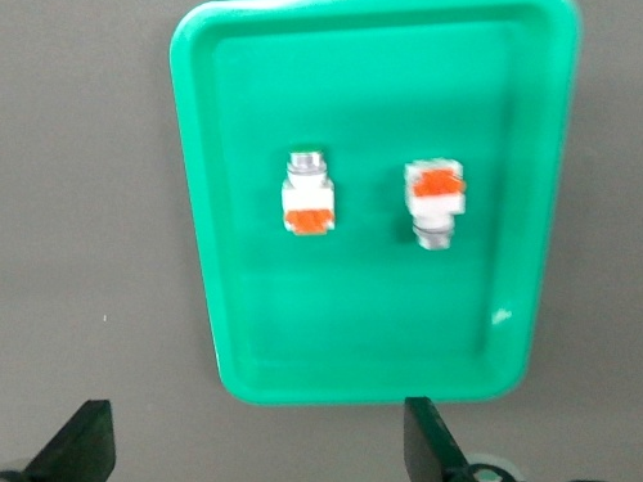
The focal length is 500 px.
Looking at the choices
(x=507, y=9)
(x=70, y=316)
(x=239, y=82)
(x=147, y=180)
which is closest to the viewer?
(x=507, y=9)

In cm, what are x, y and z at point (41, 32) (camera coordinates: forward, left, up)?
(34.1, 19.9, 14.8)

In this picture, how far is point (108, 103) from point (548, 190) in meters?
0.327

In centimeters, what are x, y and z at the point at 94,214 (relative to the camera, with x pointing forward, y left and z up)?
(39.9, 18.7, 2.2)

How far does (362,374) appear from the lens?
45.3 cm

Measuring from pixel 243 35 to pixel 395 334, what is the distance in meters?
0.277

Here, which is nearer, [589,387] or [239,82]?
[239,82]

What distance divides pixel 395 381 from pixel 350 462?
131 mm

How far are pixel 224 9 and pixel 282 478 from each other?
0.456 meters

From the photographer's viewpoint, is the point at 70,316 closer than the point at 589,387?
Yes

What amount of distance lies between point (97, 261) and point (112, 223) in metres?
0.041

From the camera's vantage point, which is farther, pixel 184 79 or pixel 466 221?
pixel 466 221

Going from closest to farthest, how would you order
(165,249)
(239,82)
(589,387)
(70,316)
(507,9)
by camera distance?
(507,9) → (239,82) → (165,249) → (70,316) → (589,387)

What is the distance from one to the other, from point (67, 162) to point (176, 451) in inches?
12.43

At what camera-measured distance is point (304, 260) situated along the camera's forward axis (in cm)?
41.7

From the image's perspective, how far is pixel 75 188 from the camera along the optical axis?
389 millimetres

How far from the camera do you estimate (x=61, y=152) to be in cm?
37.7

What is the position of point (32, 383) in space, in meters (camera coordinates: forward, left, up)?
(0.473, 0.285, -0.141)

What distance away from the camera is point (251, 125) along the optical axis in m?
0.370

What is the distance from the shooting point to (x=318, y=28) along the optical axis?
340 mm

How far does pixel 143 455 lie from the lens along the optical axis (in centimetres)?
51.3

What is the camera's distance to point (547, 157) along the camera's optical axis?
13.92 inches

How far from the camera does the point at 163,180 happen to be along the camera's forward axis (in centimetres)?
38.8
